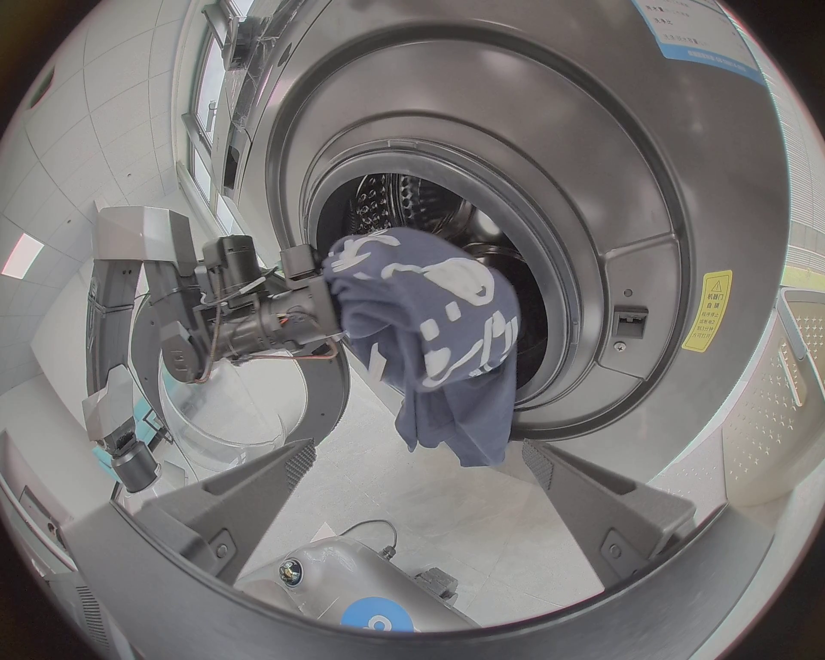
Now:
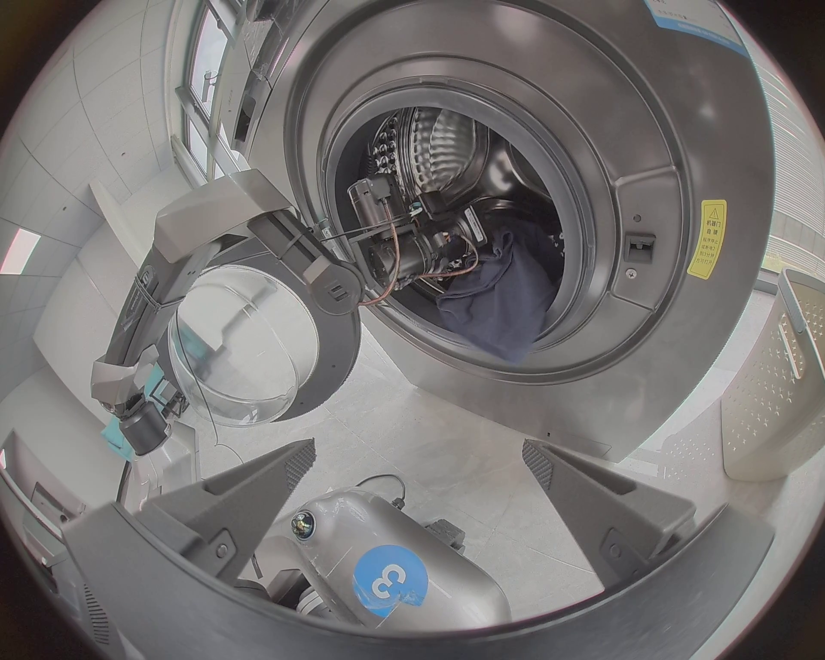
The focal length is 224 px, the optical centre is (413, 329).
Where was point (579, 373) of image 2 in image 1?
[568, 432]
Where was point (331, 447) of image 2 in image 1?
[323, 489]
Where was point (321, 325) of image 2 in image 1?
[307, 371]
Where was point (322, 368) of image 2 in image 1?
[311, 417]
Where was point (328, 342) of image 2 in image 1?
[316, 390]
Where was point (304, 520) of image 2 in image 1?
[292, 568]
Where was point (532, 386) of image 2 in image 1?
[522, 440]
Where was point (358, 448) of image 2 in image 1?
[350, 491]
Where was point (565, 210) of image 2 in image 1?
[547, 285]
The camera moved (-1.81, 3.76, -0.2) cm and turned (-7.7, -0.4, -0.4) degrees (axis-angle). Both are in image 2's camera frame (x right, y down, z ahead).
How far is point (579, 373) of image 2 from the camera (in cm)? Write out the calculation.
Same point in image 1: (568, 432)
Lens distortion: too large to triangulate
Estimated depth ≈ 22.3 cm
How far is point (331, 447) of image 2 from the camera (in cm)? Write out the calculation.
Same point in image 1: (323, 489)
Lens distortion: too large to triangulate
Estimated depth ≈ 66.6 cm
